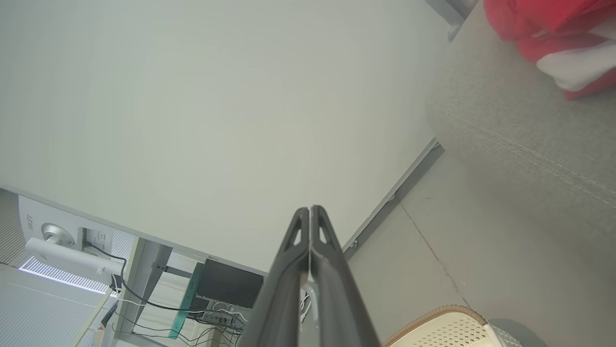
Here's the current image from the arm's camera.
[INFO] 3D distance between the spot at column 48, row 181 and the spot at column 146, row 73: 46.5 centimeters
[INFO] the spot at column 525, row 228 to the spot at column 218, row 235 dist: 84.6 centimeters
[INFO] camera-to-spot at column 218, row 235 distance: 82.6 centimeters
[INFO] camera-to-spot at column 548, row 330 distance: 37.9 centimeters
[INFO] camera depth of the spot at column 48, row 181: 66.0 centimeters
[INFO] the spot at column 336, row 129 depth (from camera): 67.2 centimeters
